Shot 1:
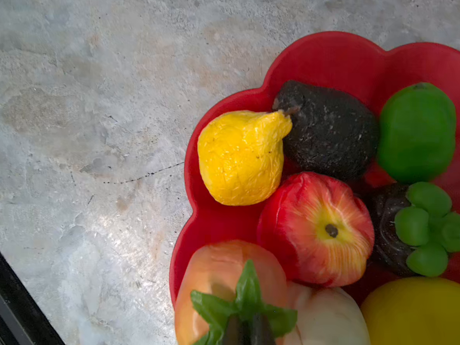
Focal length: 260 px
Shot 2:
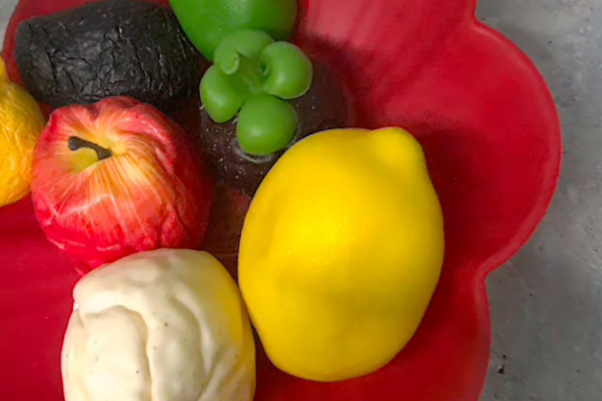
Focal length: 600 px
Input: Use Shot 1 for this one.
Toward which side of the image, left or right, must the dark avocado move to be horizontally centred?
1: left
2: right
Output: 1
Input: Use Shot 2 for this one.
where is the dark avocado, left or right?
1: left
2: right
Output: 1
